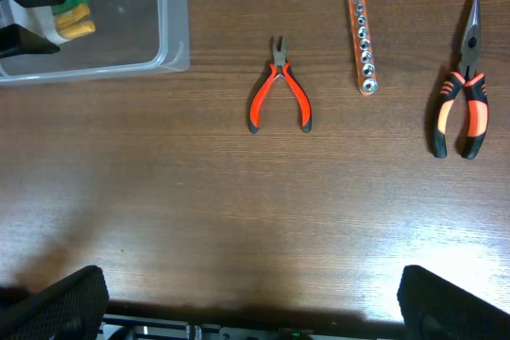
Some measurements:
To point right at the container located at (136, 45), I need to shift 14 centimetres left and 5 centimetres up.
